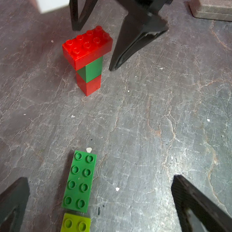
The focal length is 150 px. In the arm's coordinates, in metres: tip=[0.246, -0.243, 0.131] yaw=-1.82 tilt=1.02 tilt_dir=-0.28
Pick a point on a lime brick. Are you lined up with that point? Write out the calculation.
Lime brick: at (76, 222)
Where the gripper would land if lowered straight down: (96, 190)
Gap right in the picture: about -0.023 m
Gap up in the picture: about -0.031 m
Picture right, in the arm's axes = (cos(yaw), sin(yaw)) = (cos(-1.82), sin(-1.82)) = (-0.247, -0.969)
Picture up, in the arm's axes = (-sin(yaw), cos(yaw)) = (0.969, -0.247)
Move = gap right * picture right + gap up * picture up = -0.023 * (-0.247, -0.969) + (-0.031) * (0.969, -0.247) = (-0.024, 0.030) m
New position = tip + move = (0.246, -0.243) + (-0.024, 0.030) = (0.222, -0.213) m
Distance to move = sqrt((-0.024)^2 + 0.030^2) = 0.038 m
Lined up (within 0.02 m)? 0.038 >= 0.02, so no
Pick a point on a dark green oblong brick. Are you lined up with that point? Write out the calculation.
Dark green oblong brick: at (79, 181)
Where the gripper would land if lowered straight down: (96, 190)
Gap right in the picture: about -0.022 m
Gap up in the picture: about 0.009 m
Picture right, in the arm's axes = (cos(yaw), sin(yaw)) = (cos(-1.82), sin(-1.82)) = (-0.247, -0.969)
Picture up, in the arm's axes = (-sin(yaw), cos(yaw)) = (0.969, -0.247)
Move = gap right * picture right + gap up * picture up = -0.022 * (-0.247, -0.969) + 0.009 * (0.969, -0.247) = (0.014, 0.019) m
New position = tip + move = (0.246, -0.243) + (0.014, 0.019) = (0.260, -0.224) m
Distance to move = sqrt(0.014^2 + 0.019^2) = 0.024 m
Lined up (within 0.02 m)? 0.024 >= 0.02, so no
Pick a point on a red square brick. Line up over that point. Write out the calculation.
Red square brick: at (89, 85)
Where the gripper would land if lowered straight down: (96, 190)
Gap right in the picture: about -0.015 m
Gap up in the picture: about 0.144 m
Picture right, in the arm's axes = (cos(yaw), sin(yaw)) = (cos(-1.82), sin(-1.82)) = (-0.247, -0.969)
Picture up, in the arm's axes = (-sin(yaw), cos(yaw)) = (0.969, -0.247)
Move = gap right * picture right + gap up * picture up = -0.015 * (-0.247, -0.969) + 0.144 * (0.969, -0.247) = (0.143, -0.021) m
New position = tip + move = (0.246, -0.243) + (0.143, -0.021) = (0.389, -0.264) m
Distance to move = sqrt(0.143^2 + (-0.021)^2) = 0.145 m
Lined up to begin with (within 0.02 m)? 0.145 >= 0.02, so no
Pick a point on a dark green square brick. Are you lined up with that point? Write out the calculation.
Dark green square brick: at (91, 68)
Where the gripper would land if lowered straight down: (96, 190)
Gap right in the picture: about -0.011 m
Gap up in the picture: about 0.147 m
Picture right, in the arm's axes = (cos(yaw), sin(yaw)) = (cos(-1.82), sin(-1.82)) = (-0.247, -0.969)
Picture up, in the arm's axes = (-sin(yaw), cos(yaw)) = (0.969, -0.247)
Move = gap right * picture right + gap up * picture up = -0.011 * (-0.247, -0.969) + 0.147 * (0.969, -0.247) = (0.145, -0.026) m
New position = tip + move = (0.246, -0.243) + (0.145, -0.026) = (0.391, -0.269) m
Distance to move = sqrt(0.145^2 + (-0.026)^2) = 0.147 m
Lined up (within 0.02 m)? 0.147 >= 0.02, so no
